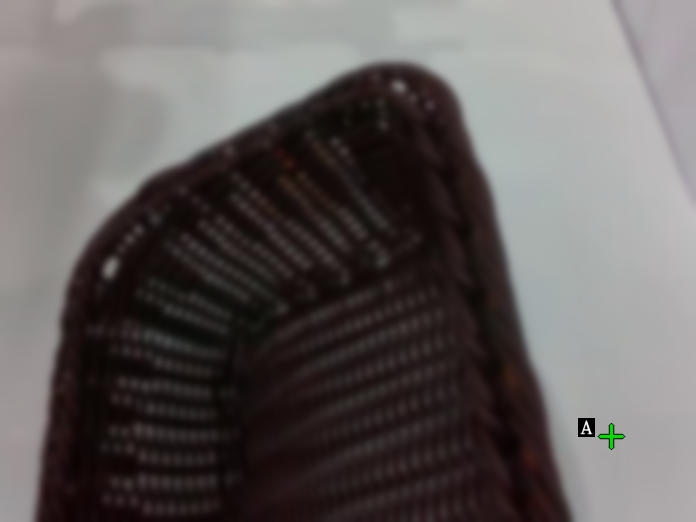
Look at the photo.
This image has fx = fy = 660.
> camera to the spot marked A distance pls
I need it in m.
0.383 metres
